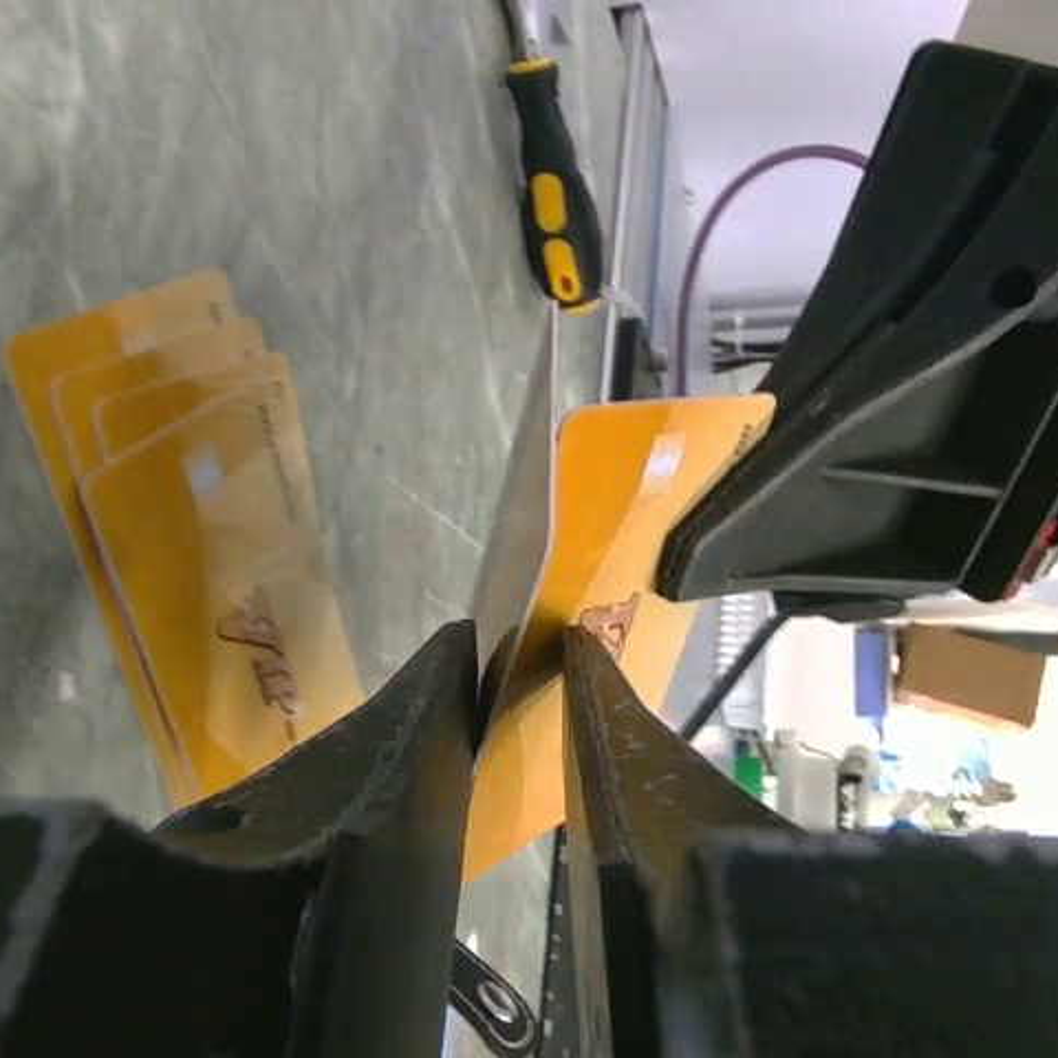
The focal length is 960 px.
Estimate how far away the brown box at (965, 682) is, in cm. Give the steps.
Real size ≈ 20.1 cm
Endpoints: (957, 715), (977, 640)
Size in pixels = √((977 - 957)² + (715 - 640)²) = 78 px
Depth = focal length · real size / size in pixels = 960 · 20.1 / 78 = 247.4 cm
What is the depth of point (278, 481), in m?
0.186
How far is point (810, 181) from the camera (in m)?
0.637
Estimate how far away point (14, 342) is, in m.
0.130
